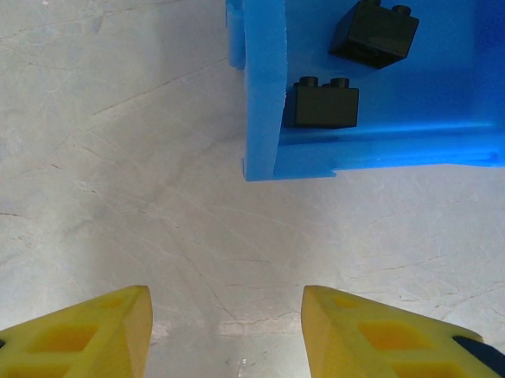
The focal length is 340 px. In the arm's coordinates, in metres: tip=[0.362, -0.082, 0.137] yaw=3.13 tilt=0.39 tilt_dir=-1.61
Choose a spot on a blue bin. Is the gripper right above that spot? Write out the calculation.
Blue bin: at (432, 108)
Spot straight below the gripper: (222, 221)
Gap right in the image ≈ 0.124 m
Gap up in the image ≈ 0.068 m
Image right, in the arm's axes = (cos(yaw), sin(yaw)) = (cos(3.13), sin(3.13)) = (-1.000, 0.012)
Image up, in the arm's axes = (-sin(yaw), cos(yaw)) = (-0.012, -1.000)
Move = gap right × image right + gap up × image up = 0.124 × (-1.000, 0.012) + 0.068 × (-0.012, -1.000) = (-0.125, -0.067) m
Goal = tip + move = (0.362, -0.082) + (-0.125, -0.067) = (0.237, -0.149) m
Length of the move = √((-0.125)² + (-0.067)²) = 0.142 m
Lined up (within 0.02 m)? 0.142 ≥ 0.02, so no
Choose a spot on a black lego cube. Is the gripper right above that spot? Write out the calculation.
Black lego cube: at (375, 34)
Spot straight below the gripper: (222, 221)
Gap right in the image ≈ 0.076 m
Gap up in the image ≈ 0.100 m
Image right, in the arm's axes = (cos(yaw), sin(yaw)) = (cos(3.13), sin(3.13)) = (-1.000, 0.012)
Image up, in the arm's axes = (-sin(yaw), cos(yaw)) = (-0.012, -1.000)
Move = gap right × image right + gap up × image up = 0.076 × (-1.000, 0.012) + 0.100 × (-0.012, -1.000) = (-0.077, -0.099) m
Goal = tip + move = (0.362, -0.082) + (-0.077, -0.099) = (0.285, -0.181) m
Length of the move = √((-0.077)² + (-0.099)²) = 0.125 m
Lined up (within 0.02 m)? 0.125 ≥ 0.02, so no
